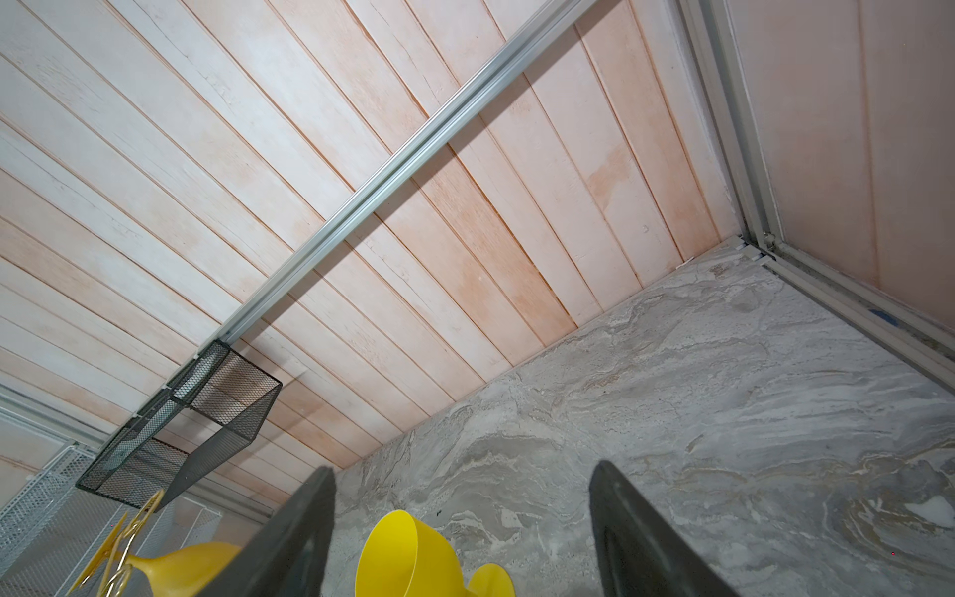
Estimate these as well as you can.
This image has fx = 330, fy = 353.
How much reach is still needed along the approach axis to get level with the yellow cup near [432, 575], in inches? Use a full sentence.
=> Moving straight along its axis, the tool tip reaches the level of the yellow cup near [432, 575] after 4.2 inches.
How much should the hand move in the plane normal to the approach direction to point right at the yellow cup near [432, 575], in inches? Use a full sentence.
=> The planar move that aligns the end effector with the yellow cup near [432, 575] is 1.0 inches left and 10.5 inches down.
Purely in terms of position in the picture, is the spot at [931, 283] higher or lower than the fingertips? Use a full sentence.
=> In the picture, the spot at [931, 283] appears higher than the fingertips.
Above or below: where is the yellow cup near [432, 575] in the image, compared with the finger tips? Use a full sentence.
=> In the image, the yellow cup near [432, 575] is below the finger tips.
